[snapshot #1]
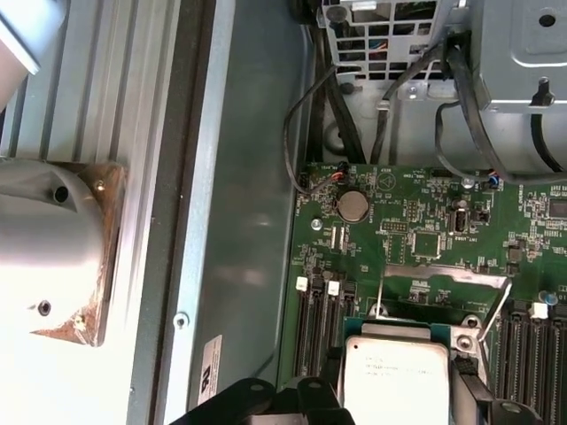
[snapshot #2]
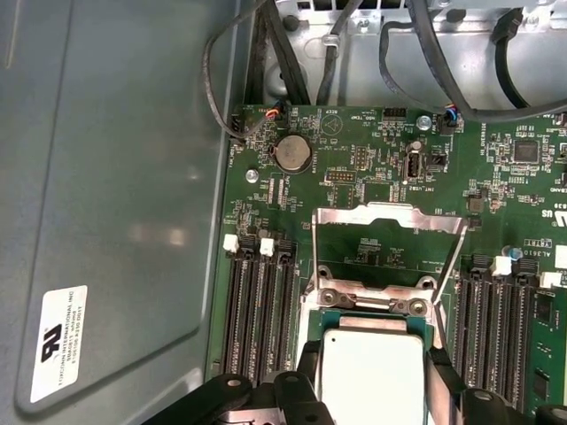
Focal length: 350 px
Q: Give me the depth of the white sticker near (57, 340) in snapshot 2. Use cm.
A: 10.2 centimeters
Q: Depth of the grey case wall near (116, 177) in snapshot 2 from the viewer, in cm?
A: 12.0 centimeters
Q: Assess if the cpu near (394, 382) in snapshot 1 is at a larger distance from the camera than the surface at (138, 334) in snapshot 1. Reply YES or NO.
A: YES
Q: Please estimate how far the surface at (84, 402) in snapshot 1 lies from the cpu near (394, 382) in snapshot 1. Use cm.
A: 28.1 centimeters
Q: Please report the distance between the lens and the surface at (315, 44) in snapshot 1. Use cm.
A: 24.7 centimeters
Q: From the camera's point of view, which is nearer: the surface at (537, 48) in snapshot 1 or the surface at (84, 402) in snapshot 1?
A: the surface at (537, 48) in snapshot 1
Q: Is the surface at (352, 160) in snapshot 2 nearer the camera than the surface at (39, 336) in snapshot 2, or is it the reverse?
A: the surface at (39, 336) in snapshot 2
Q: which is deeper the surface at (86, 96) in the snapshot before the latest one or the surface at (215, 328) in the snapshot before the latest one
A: the surface at (86, 96) in the snapshot before the latest one
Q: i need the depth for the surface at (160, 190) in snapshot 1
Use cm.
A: 10.4 centimeters
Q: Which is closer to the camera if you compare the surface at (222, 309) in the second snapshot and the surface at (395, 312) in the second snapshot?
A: the surface at (395, 312) in the second snapshot
